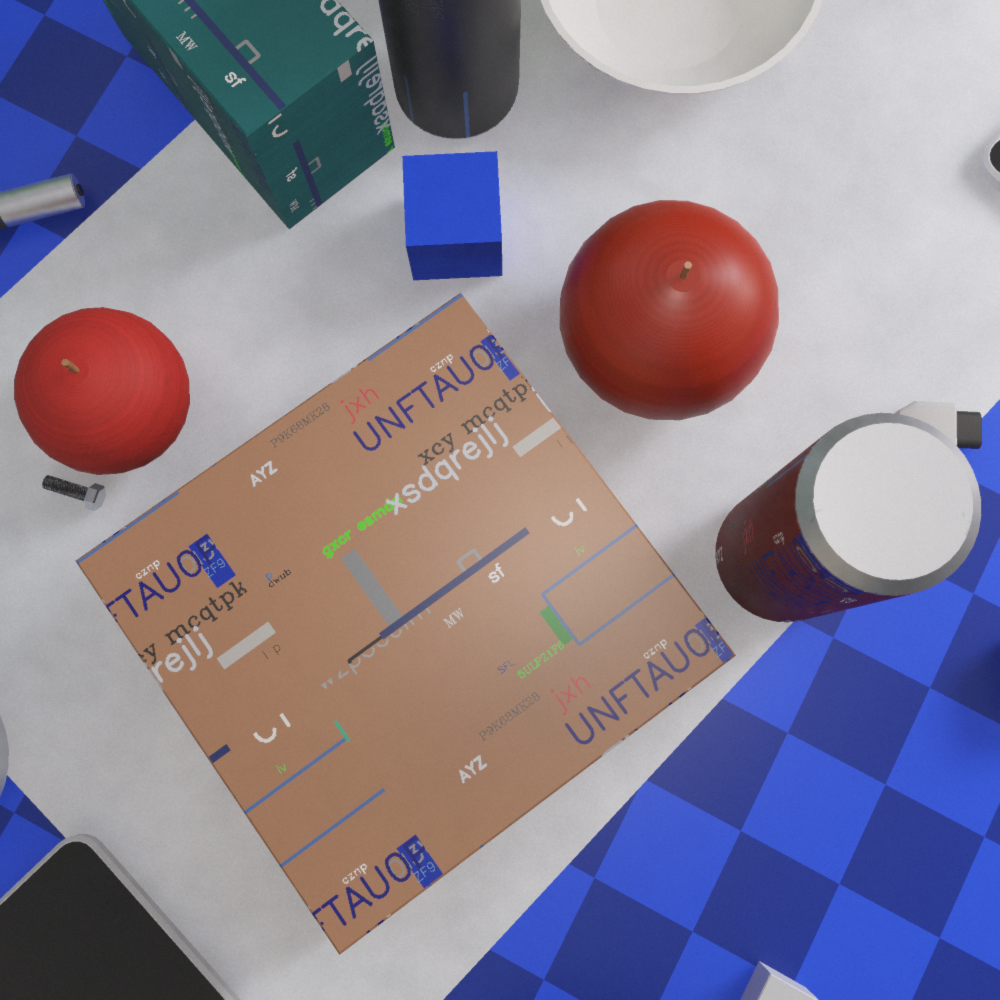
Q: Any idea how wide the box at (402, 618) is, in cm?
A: About 16.5 cm.
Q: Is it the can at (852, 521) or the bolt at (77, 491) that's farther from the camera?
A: The bolt.
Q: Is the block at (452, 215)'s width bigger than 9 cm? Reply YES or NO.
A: NO.
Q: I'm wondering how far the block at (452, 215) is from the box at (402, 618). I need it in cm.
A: About 15.8 cm.
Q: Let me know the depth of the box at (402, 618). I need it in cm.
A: About 39.3 cm.
